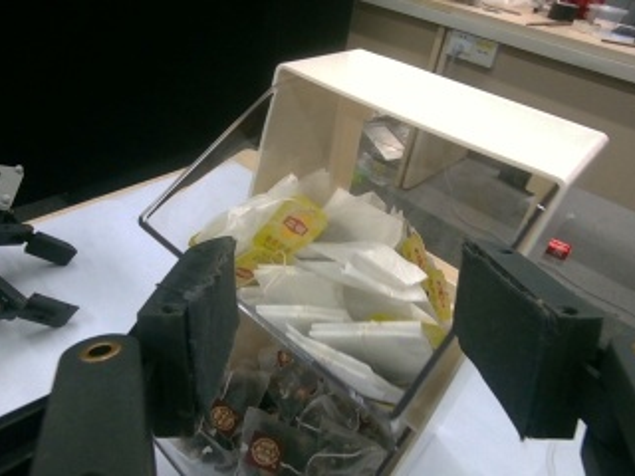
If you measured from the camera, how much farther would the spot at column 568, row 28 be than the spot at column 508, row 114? 116 cm
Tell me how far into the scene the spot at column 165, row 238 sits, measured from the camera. 19 cm
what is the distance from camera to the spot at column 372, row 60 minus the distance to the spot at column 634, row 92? -99 cm
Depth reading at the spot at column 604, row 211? 197 cm
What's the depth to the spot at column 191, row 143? 124 cm
